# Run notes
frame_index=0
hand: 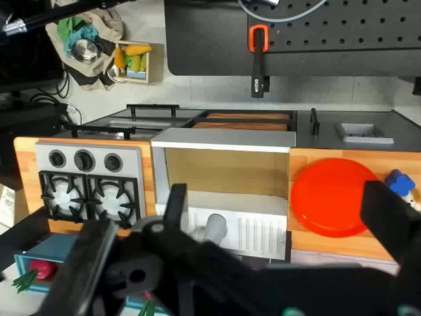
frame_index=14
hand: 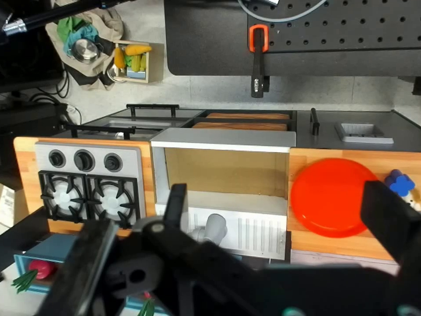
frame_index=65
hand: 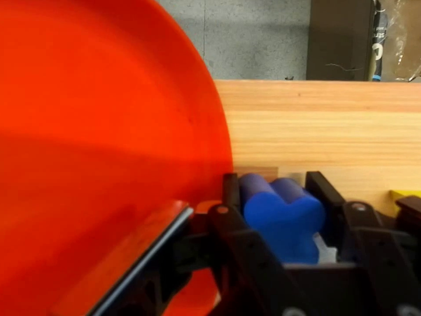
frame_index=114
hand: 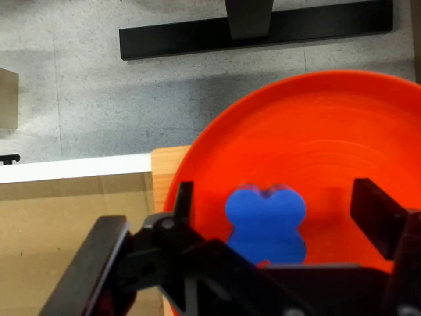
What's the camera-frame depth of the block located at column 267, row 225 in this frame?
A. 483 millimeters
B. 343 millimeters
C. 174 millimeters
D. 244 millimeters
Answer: C.
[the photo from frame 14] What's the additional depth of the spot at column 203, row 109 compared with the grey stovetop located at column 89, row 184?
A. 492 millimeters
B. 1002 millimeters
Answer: A.
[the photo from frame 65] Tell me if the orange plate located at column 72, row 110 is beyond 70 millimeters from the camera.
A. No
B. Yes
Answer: B.
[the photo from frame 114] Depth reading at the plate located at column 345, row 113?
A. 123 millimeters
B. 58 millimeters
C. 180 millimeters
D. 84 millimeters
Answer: C.
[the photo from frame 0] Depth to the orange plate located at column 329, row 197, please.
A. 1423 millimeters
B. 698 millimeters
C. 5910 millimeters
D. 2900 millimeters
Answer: B.
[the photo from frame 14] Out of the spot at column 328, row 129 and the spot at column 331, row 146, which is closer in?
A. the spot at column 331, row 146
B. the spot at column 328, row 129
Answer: A.
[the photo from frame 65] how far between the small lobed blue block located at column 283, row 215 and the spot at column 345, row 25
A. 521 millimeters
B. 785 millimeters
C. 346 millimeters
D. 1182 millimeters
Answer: A.
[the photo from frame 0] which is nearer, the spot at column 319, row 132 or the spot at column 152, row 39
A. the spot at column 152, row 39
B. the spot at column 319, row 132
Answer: B.
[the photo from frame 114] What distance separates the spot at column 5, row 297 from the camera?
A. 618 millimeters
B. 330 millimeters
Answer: B.
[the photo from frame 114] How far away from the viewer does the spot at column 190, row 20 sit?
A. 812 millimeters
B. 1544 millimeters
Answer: A.
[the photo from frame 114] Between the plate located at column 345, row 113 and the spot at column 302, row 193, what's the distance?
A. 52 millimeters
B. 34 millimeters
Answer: A.
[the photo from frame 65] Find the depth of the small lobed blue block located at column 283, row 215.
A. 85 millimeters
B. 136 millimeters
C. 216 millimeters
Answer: B.
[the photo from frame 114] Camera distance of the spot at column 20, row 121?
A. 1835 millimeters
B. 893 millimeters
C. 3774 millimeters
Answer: B.
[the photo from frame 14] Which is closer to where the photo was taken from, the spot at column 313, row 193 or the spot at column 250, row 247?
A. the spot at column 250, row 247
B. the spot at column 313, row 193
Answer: B.
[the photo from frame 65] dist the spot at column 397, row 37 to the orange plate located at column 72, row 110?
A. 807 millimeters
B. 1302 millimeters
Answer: A.
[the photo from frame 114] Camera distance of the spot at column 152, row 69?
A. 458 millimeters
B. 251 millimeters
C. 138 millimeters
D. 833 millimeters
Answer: D.
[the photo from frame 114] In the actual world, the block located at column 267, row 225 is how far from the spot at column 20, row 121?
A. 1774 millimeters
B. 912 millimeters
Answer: B.
